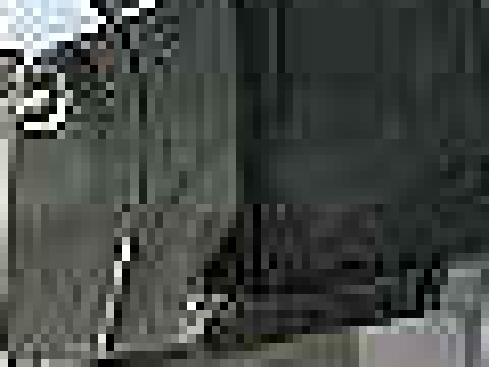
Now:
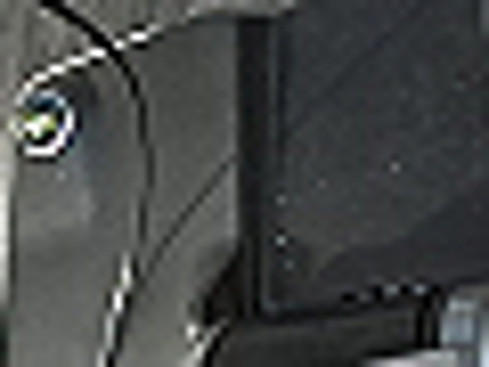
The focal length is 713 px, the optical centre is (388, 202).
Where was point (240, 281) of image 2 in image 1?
[240, 255]
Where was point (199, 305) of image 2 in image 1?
[199, 279]
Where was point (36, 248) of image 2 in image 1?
[36, 225]
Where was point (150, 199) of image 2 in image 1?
[150, 175]
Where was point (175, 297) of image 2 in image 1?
[175, 271]
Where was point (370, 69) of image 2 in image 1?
[369, 40]
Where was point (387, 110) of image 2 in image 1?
[386, 81]
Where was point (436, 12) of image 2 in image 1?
out of view
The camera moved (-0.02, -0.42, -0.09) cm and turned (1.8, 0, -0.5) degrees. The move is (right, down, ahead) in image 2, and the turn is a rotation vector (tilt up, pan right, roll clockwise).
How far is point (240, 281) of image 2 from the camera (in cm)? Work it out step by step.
In image 1: (240, 255)
Lens distortion: small
Corrected for the turn = (240, 255) rotated by (-1.8, 0, 0.5) degrees = (239, 276)
Disparity in y = 276 - 281 = -5 px, too small to triangulate
Estimated depth ≈ 48.3 cm
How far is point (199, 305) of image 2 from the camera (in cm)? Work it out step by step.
In image 1: (199, 279)
Lens distortion: small
Corrected for the turn = (199, 279) rotated by (-1.8, 0, 0.5) degrees = (198, 300)
Disparity in y = 300 - 305 = -5 px, too small to triangulate
Estimated depth ≈ 48.8 cm
